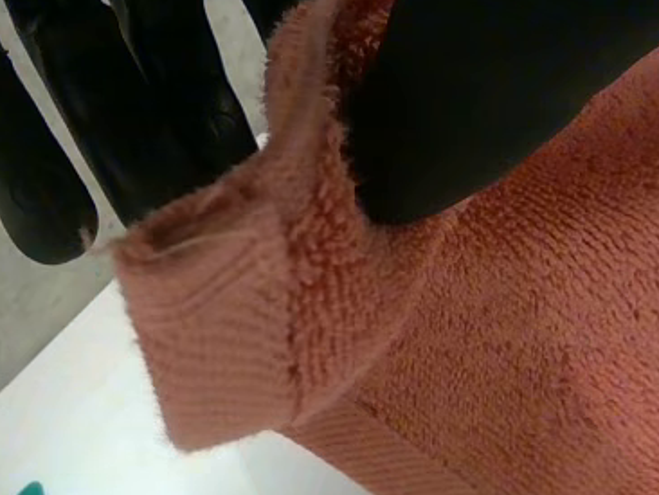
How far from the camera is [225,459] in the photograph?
31.9cm

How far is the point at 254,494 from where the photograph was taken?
289 millimetres

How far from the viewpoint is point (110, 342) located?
0.519 meters

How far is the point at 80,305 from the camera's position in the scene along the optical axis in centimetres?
63.4

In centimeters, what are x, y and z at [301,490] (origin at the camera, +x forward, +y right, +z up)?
(27.7, -1.1, -9.5)

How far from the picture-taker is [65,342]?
58.9 centimetres

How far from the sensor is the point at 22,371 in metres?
0.605

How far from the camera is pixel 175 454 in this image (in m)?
0.346

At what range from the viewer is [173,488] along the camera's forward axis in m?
0.325

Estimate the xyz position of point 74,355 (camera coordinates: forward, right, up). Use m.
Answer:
(0.547, -0.204, -0.087)

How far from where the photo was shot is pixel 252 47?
0.699 metres
